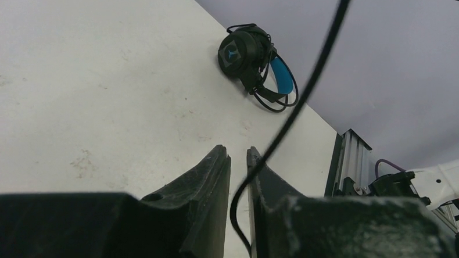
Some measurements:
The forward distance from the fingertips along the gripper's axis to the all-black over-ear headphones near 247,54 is 13.7 in.
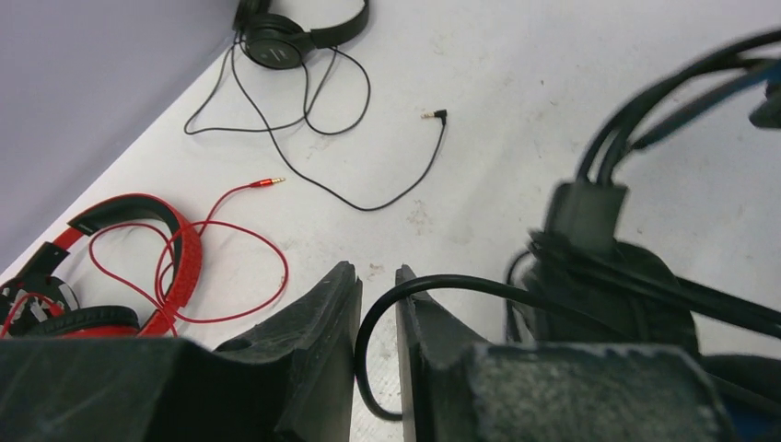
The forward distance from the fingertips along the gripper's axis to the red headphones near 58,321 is 2.6 in.
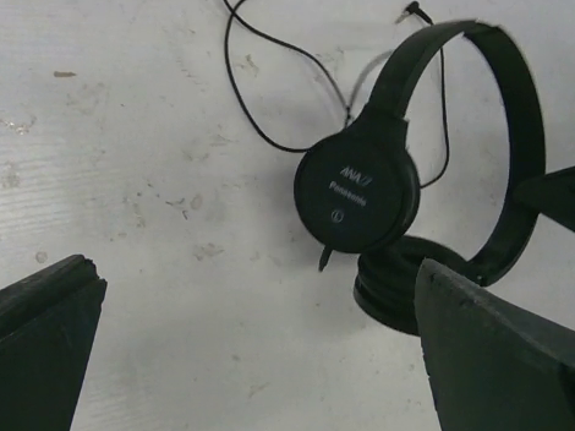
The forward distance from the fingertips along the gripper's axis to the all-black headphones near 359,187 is 4.2 in.
